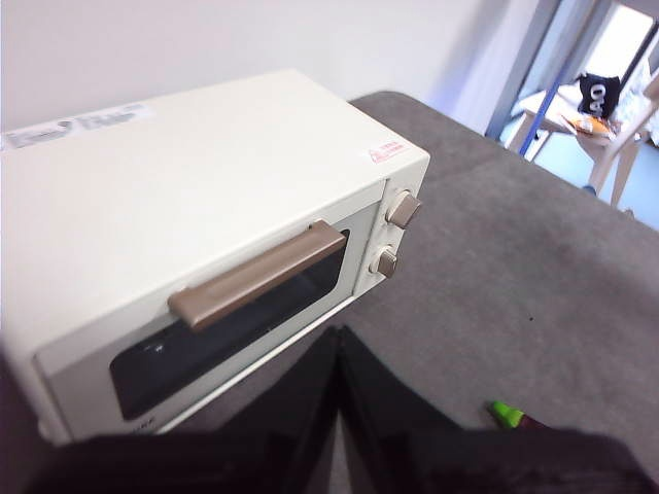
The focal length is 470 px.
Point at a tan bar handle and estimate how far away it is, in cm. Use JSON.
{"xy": [202, 304], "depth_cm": 29.0}
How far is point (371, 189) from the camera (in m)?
0.402
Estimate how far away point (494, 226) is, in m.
0.725
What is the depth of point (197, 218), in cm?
32.7
